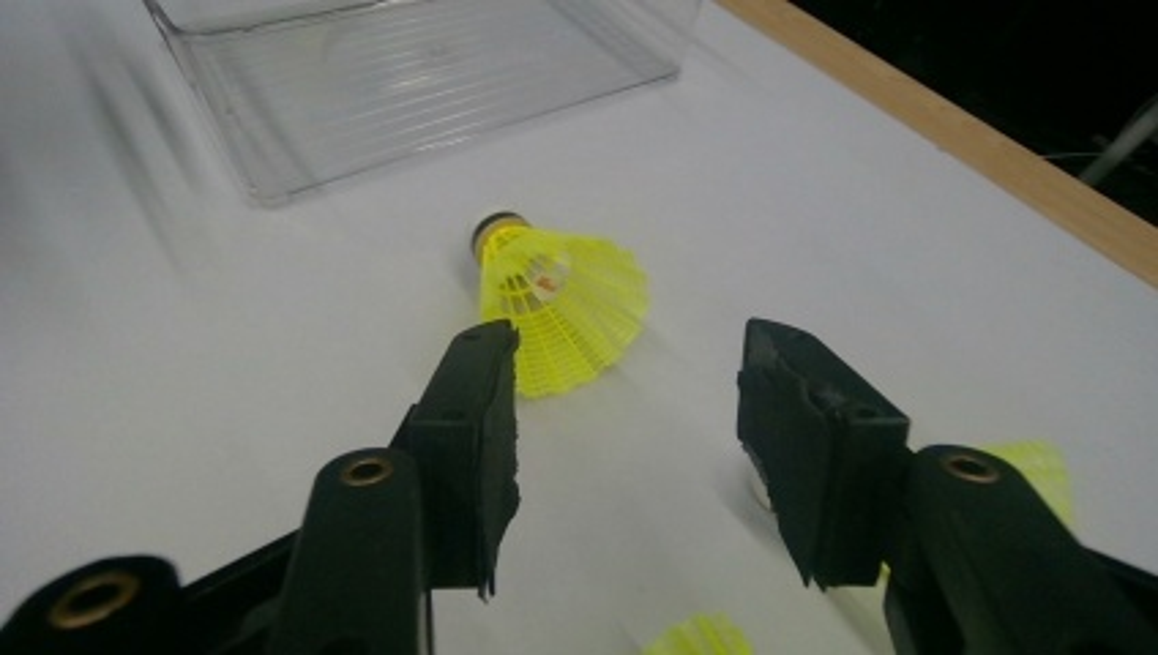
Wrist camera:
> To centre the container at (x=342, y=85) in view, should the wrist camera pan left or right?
Left
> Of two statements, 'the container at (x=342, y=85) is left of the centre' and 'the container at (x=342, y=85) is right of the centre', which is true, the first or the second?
The first
